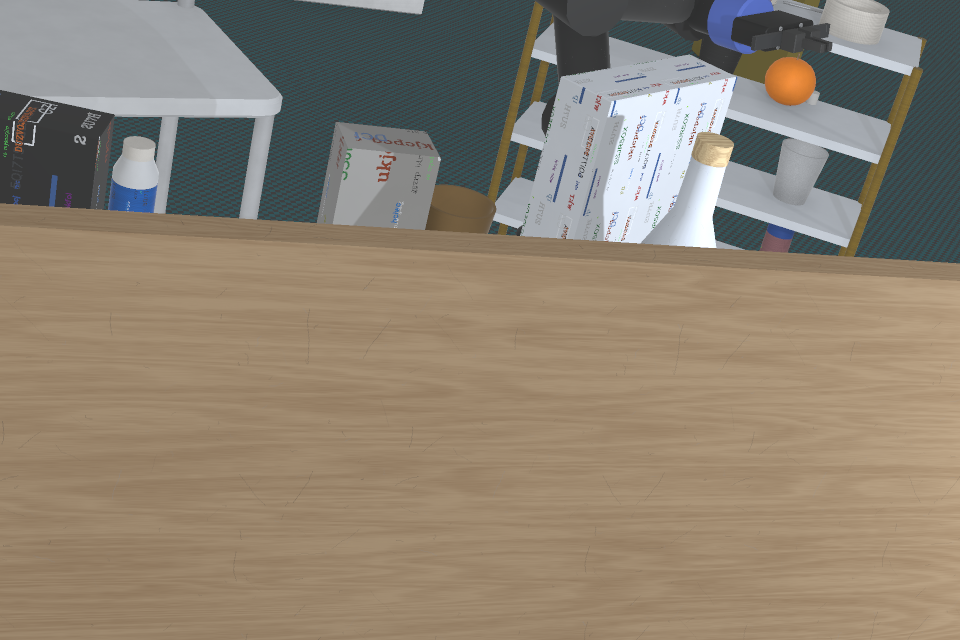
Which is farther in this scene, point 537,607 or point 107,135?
point 107,135

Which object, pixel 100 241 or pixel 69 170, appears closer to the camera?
pixel 100 241

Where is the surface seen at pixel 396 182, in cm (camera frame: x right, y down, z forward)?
(-7.7, -12.6, 144.6)

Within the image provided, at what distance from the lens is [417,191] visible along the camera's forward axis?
145.6 cm

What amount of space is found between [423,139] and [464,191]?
0.090 m

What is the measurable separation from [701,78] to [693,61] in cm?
4.5

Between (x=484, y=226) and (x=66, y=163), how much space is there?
1.277ft

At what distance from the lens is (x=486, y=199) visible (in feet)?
5.029

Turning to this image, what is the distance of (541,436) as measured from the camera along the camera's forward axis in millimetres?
775

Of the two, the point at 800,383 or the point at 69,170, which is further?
the point at 69,170

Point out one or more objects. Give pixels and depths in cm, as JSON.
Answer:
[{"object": "bottle", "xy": [135, 177], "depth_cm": 149.6}]

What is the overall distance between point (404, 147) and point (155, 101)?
942 mm

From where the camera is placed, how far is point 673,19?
1.778 metres

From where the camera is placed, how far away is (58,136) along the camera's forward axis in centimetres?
135.6

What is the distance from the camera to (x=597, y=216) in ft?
4.452

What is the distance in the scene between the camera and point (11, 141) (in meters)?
1.359

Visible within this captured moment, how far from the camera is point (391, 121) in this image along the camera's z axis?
3.668m

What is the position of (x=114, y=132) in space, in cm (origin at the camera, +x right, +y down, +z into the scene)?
(-75.9, -38.9, 327.4)
